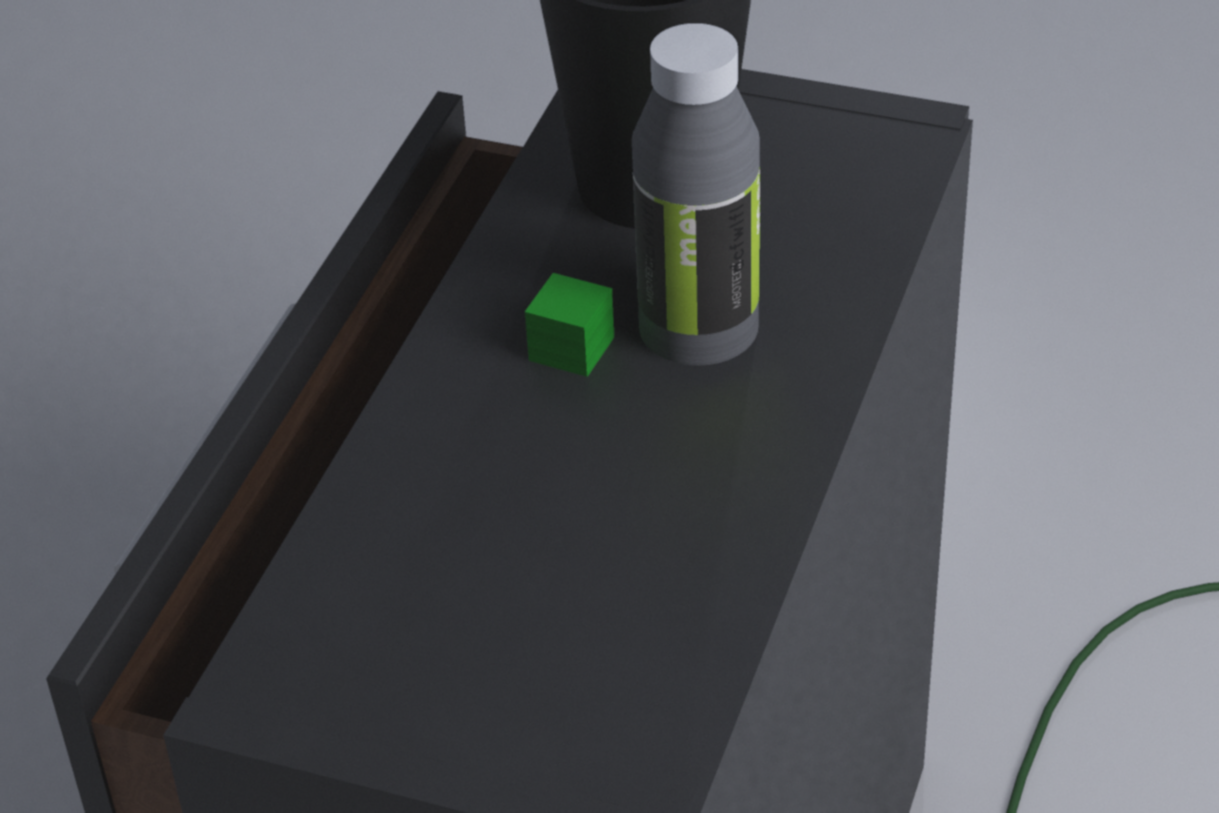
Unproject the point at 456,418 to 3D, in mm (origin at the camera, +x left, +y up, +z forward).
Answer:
(56, -4, 901)

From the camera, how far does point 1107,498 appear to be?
145.1cm

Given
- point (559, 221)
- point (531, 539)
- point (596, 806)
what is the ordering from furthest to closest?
point (559, 221)
point (531, 539)
point (596, 806)

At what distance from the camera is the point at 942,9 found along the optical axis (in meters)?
1.834

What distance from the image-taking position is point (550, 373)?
0.917 metres

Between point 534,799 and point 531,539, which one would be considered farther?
point 531,539

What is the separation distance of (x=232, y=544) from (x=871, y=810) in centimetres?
37.0

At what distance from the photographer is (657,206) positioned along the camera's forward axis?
0.873 m

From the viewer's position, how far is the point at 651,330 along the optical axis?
0.917 m

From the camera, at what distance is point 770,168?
100.5 cm

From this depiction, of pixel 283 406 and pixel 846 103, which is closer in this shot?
pixel 283 406

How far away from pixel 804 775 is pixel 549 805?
19.6 cm

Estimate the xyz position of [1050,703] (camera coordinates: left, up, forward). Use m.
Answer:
(-0.238, -0.160, 1.331)

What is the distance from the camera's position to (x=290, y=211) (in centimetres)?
168.3

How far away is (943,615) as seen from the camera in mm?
1388

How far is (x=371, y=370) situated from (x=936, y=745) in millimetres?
448

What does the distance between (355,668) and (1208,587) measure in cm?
71.4
